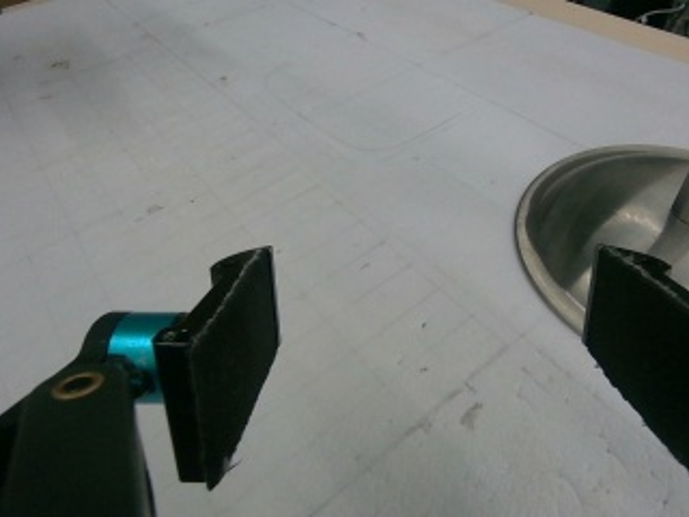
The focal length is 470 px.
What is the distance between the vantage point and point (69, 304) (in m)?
0.23

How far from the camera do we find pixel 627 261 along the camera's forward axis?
0.283 feet

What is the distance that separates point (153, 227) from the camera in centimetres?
25.6

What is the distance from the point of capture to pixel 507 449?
155mm

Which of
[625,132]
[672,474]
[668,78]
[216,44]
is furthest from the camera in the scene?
[216,44]

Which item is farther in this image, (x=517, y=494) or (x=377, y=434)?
(x=377, y=434)

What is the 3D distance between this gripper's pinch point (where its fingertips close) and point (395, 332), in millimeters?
85

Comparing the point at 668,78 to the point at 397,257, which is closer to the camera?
the point at 397,257

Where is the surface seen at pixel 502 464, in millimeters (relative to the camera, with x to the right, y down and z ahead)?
(53, 69, 152)

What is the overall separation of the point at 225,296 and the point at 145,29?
45.4 cm

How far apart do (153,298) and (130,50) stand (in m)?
0.29

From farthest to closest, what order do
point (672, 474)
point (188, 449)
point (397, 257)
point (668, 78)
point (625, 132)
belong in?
point (668, 78) > point (625, 132) > point (397, 257) > point (672, 474) > point (188, 449)

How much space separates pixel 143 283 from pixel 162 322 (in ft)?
0.54

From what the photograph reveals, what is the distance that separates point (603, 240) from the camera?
20.5 cm

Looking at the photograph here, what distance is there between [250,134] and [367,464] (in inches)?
8.66

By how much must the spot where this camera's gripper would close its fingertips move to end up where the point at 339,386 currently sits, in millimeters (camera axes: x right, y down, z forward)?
(-20, 43, 69)

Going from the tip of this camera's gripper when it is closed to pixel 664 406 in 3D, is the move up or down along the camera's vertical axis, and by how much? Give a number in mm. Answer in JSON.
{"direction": "down", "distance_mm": 19}

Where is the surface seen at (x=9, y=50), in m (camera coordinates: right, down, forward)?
(-0.300, -0.187, 0.444)

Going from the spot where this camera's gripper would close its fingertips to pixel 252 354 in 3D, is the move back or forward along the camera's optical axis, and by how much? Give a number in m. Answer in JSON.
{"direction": "back", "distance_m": 0.021}

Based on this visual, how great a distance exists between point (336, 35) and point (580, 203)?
0.864 feet

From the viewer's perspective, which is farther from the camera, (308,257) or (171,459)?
(308,257)

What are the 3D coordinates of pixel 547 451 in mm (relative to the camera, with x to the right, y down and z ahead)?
(69, 65, 153)

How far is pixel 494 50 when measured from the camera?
34.4cm

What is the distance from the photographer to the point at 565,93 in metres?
0.29

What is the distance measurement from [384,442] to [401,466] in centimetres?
1.0

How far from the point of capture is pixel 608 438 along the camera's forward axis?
0.500ft

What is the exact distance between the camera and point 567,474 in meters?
0.15
